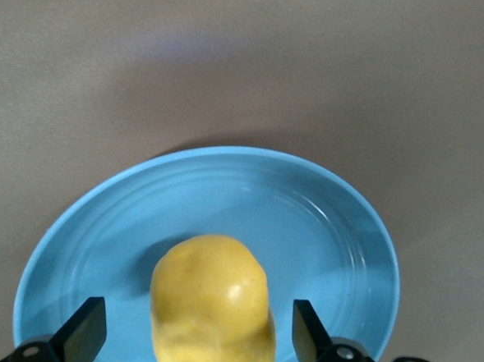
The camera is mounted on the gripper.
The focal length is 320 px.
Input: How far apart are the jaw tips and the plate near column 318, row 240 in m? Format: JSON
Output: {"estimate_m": 0.070}
